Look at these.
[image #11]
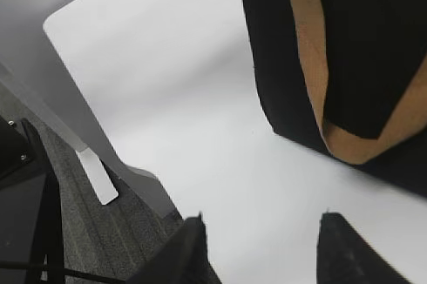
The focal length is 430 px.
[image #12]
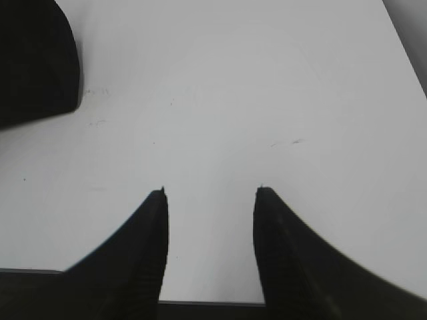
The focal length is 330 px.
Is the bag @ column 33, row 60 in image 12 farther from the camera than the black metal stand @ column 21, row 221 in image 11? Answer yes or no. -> No.
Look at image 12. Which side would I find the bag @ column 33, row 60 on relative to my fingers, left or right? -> Left.
